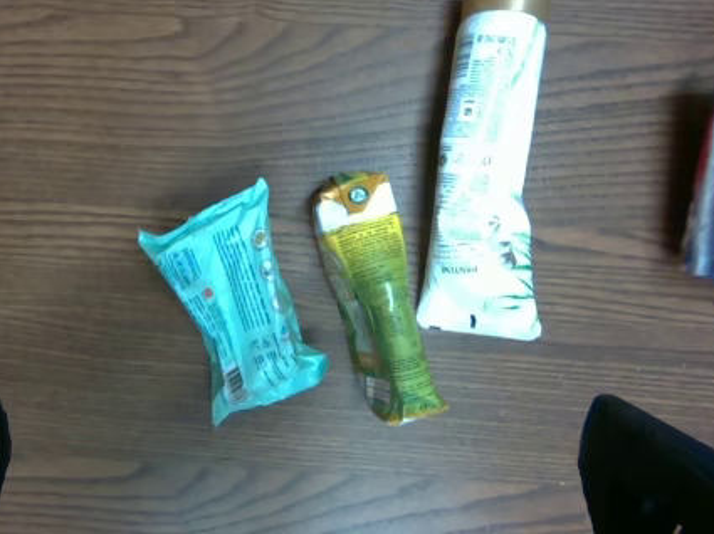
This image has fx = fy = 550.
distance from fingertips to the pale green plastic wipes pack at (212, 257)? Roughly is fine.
It measures 23 cm.
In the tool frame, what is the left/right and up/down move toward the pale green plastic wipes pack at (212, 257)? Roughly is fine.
Shift 4 cm to the left and 8 cm down.
